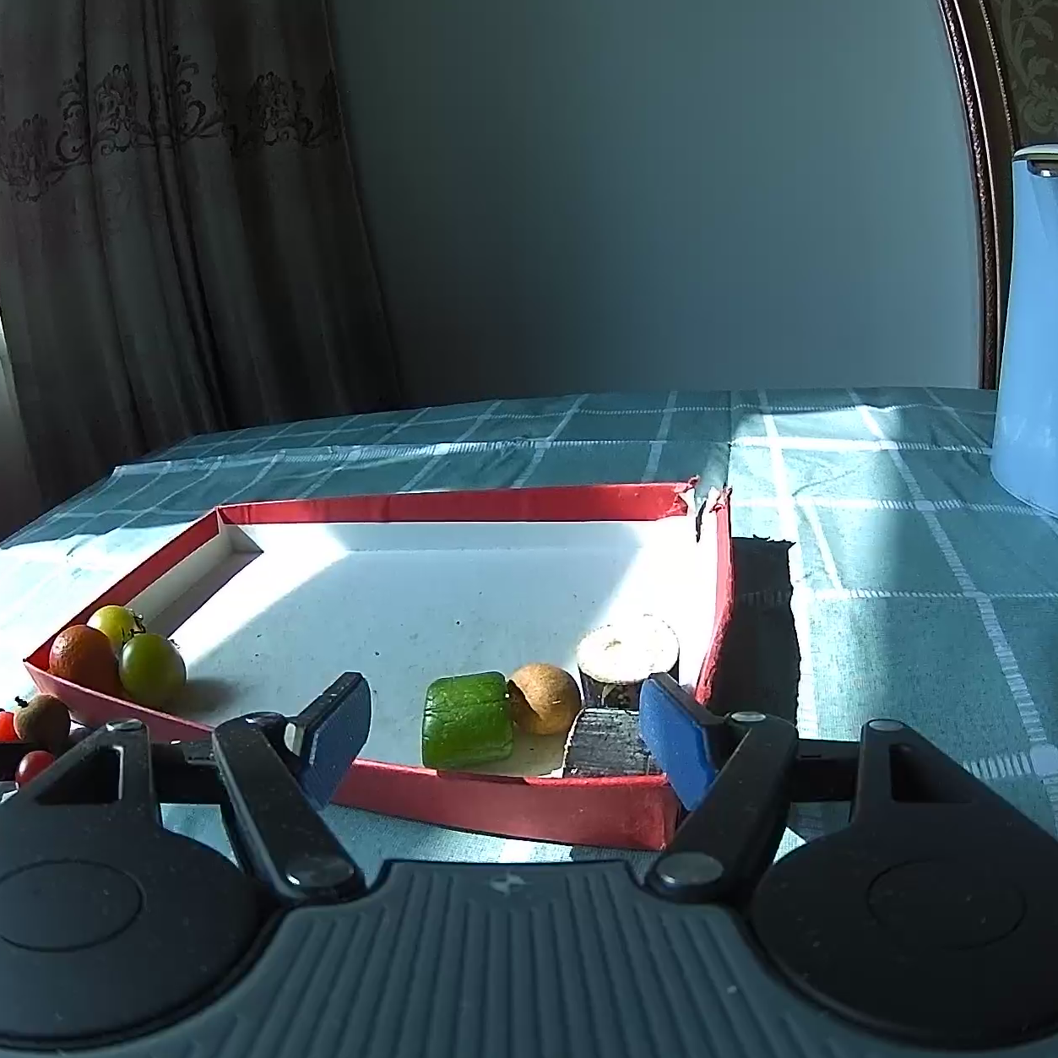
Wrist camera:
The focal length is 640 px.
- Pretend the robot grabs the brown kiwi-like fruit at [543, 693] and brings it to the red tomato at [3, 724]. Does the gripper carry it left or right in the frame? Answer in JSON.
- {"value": "left"}
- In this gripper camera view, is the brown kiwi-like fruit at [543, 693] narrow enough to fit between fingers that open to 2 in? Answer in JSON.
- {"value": true}
